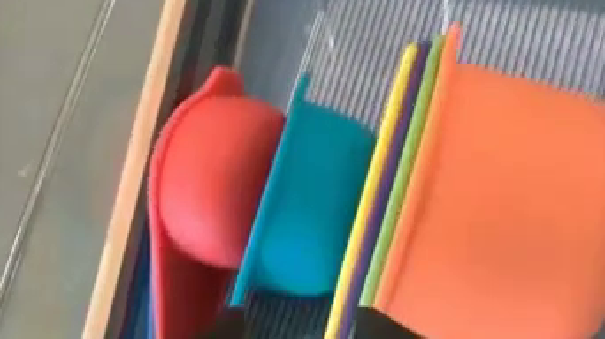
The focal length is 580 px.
Question: How much higher or lower than the tool line is the light blue cup at [317, 179], as seen by the wrist camera? Give it in cm.
Answer: up 1.4 cm

Question: How much higher or lower than the tool line is the orange cup at [517, 237], as seen by the wrist camera? Give it in cm.
Answer: up 0.7 cm

Question: How far should the end effector advance along its axis to be level with the orange cup at [517, 237]?
a: 6.7 cm b: 3.4 cm c: 13.0 cm d: 25.3 cm
Answer: b

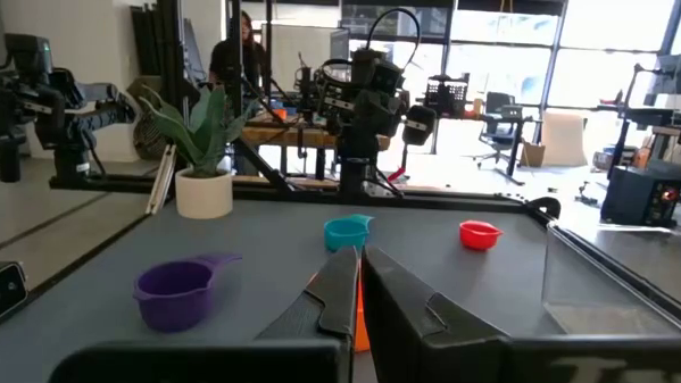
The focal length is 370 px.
Question: How much higher or lower than the tool line is the purple cup, as seen by the wrist camera?
a: up 15.4 cm b: down 15.4 cm
Answer: b

Question: How far should the end effector advance along its axis to be level with the purple cup?
a: 55.1 cm b: 19.4 cm c: 38.9 cm d: 27.5 cm
Answer: b

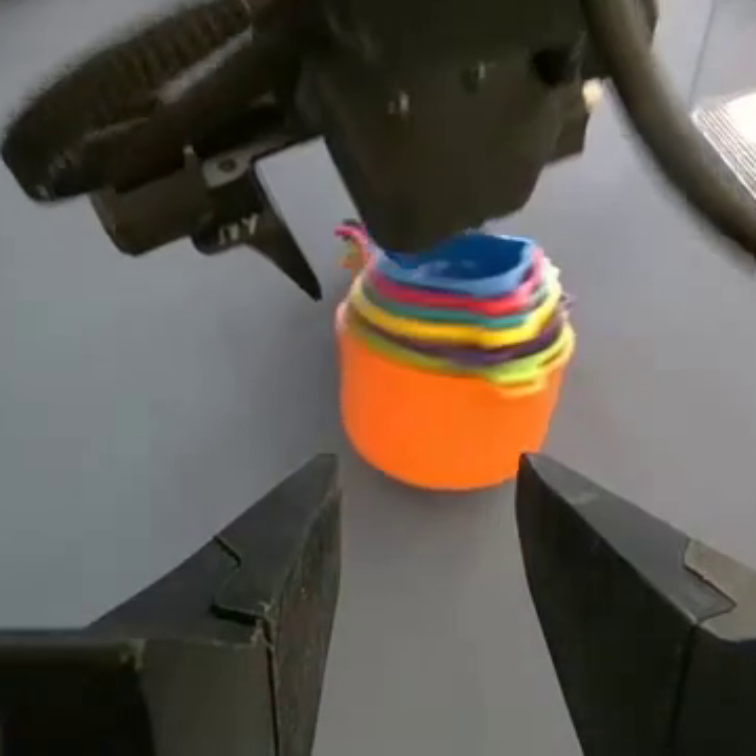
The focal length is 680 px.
Question: How far should the end effector advance along its axis to be level with the orange cup?
a: 4.8 cm b: 22.9 cm c: 10.5 cm
Answer: c

